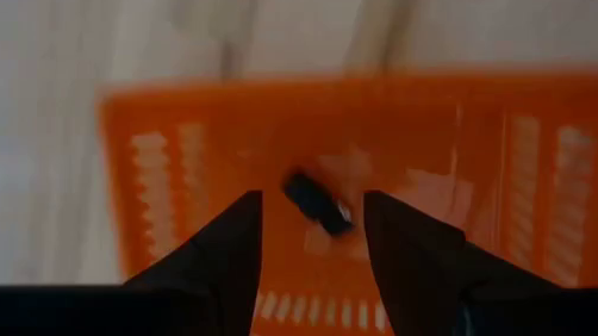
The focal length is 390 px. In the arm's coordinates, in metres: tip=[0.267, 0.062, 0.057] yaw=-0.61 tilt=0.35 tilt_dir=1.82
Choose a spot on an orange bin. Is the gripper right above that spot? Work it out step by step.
Orange bin: pixel (499, 165)
Where the gripper would land: (348, 172)
Offset right in the image ≈ 0.060 m
Offset up in the image ≈ 0.005 m
Image right, in the arm's axes = (cos(yaw), sin(yaw)) = (cos(-0.61), sin(-0.61)) = (0.820, -0.573)
Image up, in the arm's axes = (-sin(yaw), cos(yaw)) = (0.573, 0.820)
Move = offset right × image right + offset up × image up = 0.060 × (0.820, -0.573) + 0.005 × (0.573, 0.820) = (0.052, -0.030) m
New position = tip + move = (0.267, 0.062) + (0.052, -0.030) = (0.319, 0.032) m
Length of the move = √(0.052² + (-0.030)²) = 0.060 m
Lined up (within 0.02 m)? 0.060 ≥ 0.02, so no
